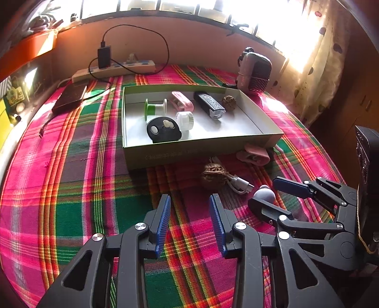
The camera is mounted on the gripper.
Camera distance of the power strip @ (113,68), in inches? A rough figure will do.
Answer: 12 inches
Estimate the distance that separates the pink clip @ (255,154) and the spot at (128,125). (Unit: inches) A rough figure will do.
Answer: 7 inches
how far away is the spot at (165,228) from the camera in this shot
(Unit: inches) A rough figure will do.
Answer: 4 inches
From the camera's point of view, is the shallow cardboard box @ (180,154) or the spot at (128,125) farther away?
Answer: The spot at (128,125)
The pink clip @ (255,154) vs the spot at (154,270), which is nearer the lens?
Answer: The spot at (154,270)
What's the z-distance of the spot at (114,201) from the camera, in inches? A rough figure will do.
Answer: 5 inches
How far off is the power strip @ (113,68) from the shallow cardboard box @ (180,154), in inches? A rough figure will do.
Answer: 14 inches
